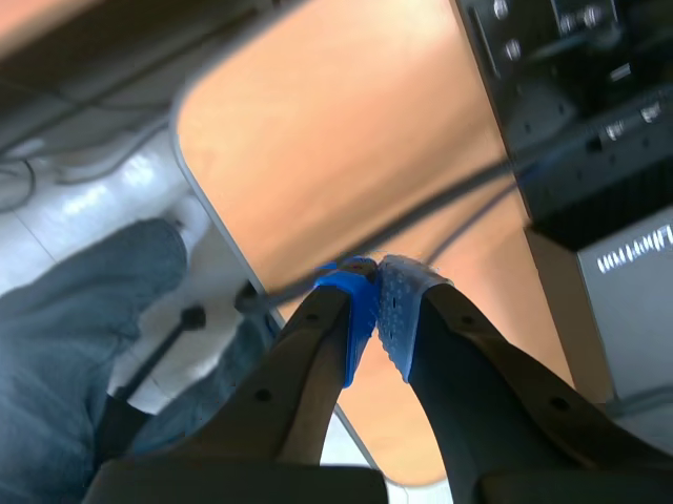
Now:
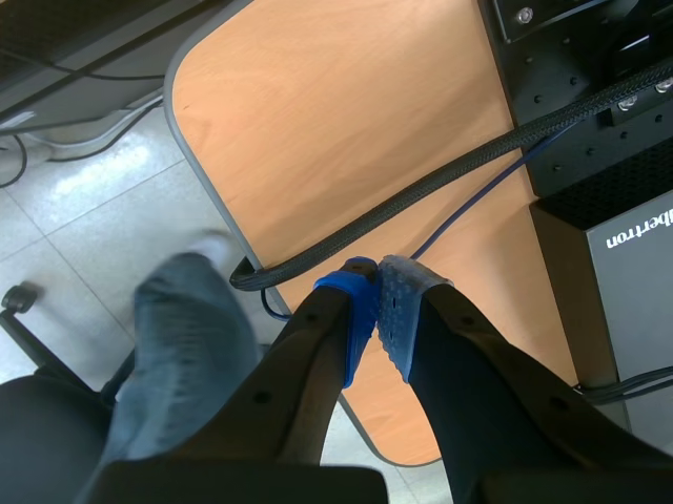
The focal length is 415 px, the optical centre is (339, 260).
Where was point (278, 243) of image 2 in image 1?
[279, 267]
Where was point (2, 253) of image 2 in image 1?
[9, 275]
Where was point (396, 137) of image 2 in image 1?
[393, 164]
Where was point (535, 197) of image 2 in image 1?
[529, 221]
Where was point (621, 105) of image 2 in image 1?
[609, 131]
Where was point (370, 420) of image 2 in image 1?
[372, 440]
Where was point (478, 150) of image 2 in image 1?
[472, 176]
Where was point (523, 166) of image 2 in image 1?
[516, 190]
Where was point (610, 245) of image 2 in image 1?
[601, 265]
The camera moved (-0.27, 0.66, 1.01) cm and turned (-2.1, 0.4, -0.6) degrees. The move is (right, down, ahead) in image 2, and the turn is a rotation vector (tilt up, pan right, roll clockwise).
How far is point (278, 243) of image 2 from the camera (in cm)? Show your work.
Same point in image 1: (279, 267)
Lens distortion: small
Without the rotation = (279, 267) rotated by (2.1, -0.4, 0.6) degrees = (276, 251)
Disparity in y = 251 - 243 = 8 px, too small to triangulate
Depth ≈ 34.8 cm
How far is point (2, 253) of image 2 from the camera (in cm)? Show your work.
Same point in image 1: (9, 275)
Lens distortion: small
Without the rotation = (9, 275) rotated by (2.1, -0.4, 0.6) degrees = (4, 256)
Disparity in y = 256 - 253 = 3 px, too small to triangulate
Depth ≈ 101.3 cm
